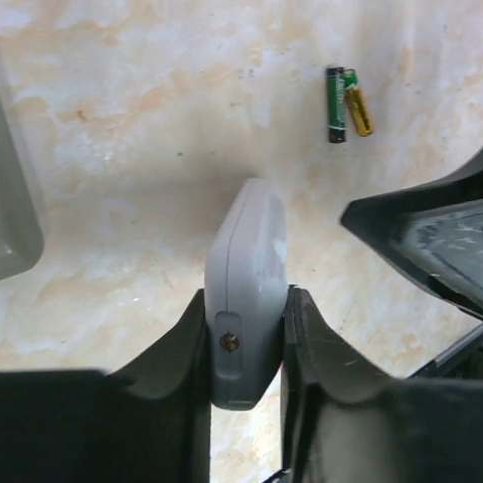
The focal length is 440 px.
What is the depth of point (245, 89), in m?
0.22
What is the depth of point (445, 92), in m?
0.34
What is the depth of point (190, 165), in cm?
20.6
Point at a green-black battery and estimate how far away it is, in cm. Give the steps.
Position in the image: (333, 70)
Endpoints: (335, 68), (337, 143)
Apparent size = sqrt((337 - 335)**2 + (143 - 68)**2) = 75 px
Real size ~ 4.2 cm
Distance = focal length * real size / apparent size = 440 * 4.2 / 75 = 24.6 cm
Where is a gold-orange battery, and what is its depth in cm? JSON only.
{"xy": [354, 100], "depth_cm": 26.2}
